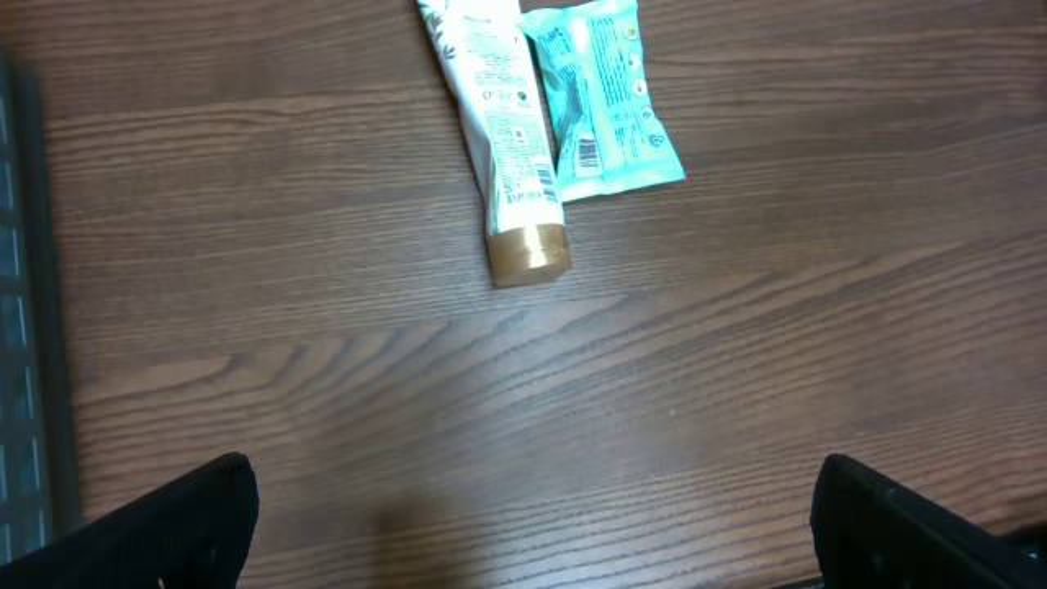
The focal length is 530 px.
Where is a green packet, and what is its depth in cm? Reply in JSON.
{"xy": [619, 157], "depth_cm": 33.9}
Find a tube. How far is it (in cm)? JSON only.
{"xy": [470, 25], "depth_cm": 33.2}
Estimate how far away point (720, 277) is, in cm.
36.5
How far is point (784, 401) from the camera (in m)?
0.362
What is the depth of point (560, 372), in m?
0.347
